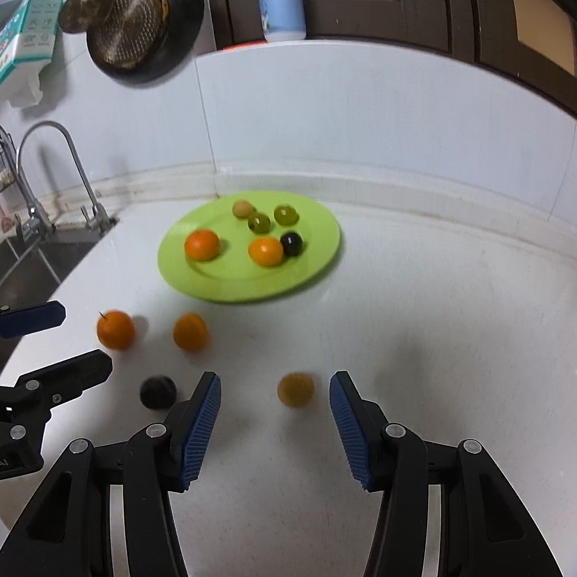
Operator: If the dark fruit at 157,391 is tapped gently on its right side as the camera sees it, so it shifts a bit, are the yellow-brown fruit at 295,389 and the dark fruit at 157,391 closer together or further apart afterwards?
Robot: further apart
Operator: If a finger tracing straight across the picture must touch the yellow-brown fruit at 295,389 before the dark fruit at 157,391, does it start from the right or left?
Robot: right
